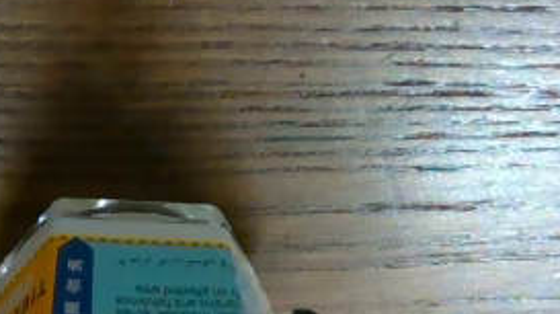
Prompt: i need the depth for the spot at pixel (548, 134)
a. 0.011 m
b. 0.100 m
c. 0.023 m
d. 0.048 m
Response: b.

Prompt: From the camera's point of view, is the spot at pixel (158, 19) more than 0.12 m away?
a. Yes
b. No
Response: b.

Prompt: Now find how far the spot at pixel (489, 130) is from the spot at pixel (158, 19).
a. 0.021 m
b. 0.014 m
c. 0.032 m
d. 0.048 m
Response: d.

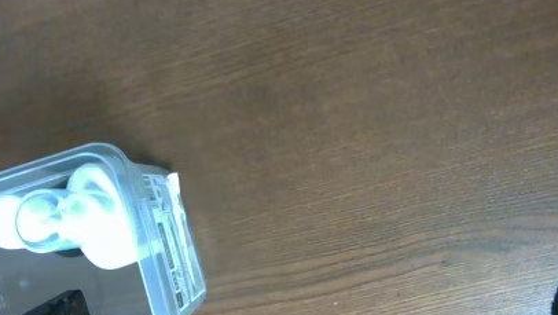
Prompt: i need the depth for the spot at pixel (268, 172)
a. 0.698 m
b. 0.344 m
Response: b.

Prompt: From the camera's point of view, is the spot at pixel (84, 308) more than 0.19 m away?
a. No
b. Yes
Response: a.

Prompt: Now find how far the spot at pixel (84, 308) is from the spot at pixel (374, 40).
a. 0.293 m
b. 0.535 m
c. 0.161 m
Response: a.

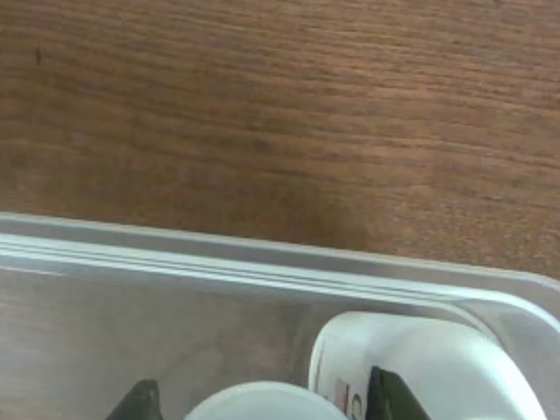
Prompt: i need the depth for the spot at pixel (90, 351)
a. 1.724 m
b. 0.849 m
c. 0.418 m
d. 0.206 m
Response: d.

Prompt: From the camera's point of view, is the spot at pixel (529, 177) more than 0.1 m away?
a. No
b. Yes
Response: b.

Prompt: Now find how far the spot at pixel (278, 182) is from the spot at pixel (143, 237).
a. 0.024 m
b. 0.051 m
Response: b.

